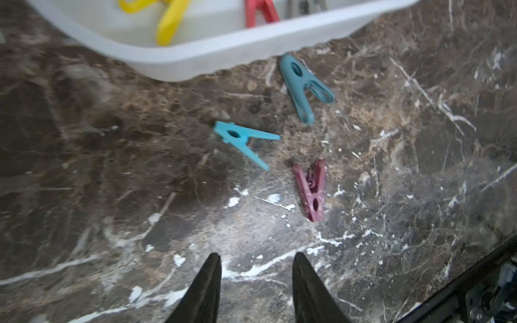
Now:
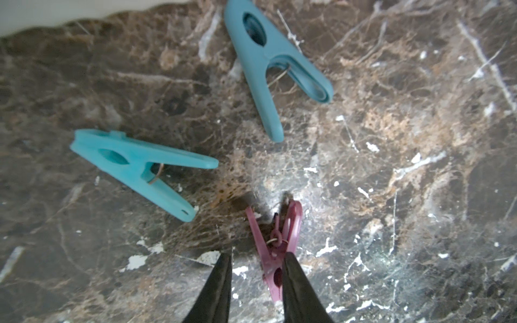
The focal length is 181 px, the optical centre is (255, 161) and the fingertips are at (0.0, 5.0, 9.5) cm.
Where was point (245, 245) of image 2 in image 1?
[292, 190]
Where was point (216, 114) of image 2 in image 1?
[275, 112]
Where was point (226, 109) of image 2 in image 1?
[279, 109]
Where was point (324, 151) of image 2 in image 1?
[331, 130]
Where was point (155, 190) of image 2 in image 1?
[252, 151]
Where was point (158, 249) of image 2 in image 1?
[245, 193]
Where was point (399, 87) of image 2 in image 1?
[366, 93]
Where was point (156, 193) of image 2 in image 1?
[252, 153]
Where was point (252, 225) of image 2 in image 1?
[298, 172]
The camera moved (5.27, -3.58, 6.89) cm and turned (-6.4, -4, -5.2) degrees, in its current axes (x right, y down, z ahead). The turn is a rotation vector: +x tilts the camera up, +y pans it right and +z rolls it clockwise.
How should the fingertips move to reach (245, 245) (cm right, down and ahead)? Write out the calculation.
Same point in image 1: (292, 190)
Lens distortion: small
Without the rotation = (292, 190) rotated by (6.4, 4, 5.2) degrees = (303, 174)
Shift in y = 174 - 245 = -71 px
Pixels from centre = 174 - 161 = 13 px
Depth = (focal length * move down - pixels from centre * move ahead) / shift = (181 * (-3.58) - 13 * 6.89) / (-71) = (-647.98 - 89.57) / (-71) = -737.55 / (-71) = 10.4 cm
Right of the camera ≈ -0.6 cm
Down from the camera ≈ 4.5 cm
Offset = (right, down, depth) - fingertips = (-0.6, 4.5, 10.4) - (0.0, 5.0, 9.5) = (-0.6, -0.5, 0.9) cm
Between the fingers? maybe
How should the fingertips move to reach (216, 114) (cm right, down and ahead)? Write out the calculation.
Same point in image 1: (275, 112)
Lens distortion: small
Without the rotation = (275, 112) rotated by (6.4, 4, 5.2) degrees = (294, 92)
Shift in x = 294 - 216 = 78 px
Pixels from centre = 294 - 255 = 39 px
Depth = (focal length * move right - pixels from centre * move ahead) / shift = (181 * 5.27 - 39 * 6.89) / 78 = (953.87 - 268.71) / 78 = 685.16 / 78 = 8.8 cm
Right of the camera = (x - centre x) * depth / focal length = (216 - 255) * 8.8 / 181 = -1.9 cm
Down from the camera = (y - centre y) * depth / focal length = (114 - 161) * 8.8 / 181 = -2.3 cm
Offset = (right, down, depth) - fingertips = (-1.9, -2.3, 8.8) - (0.0, 5.0, 9.5) = (-1.9, -7.3, -0.7) cm
Between the fingers? no
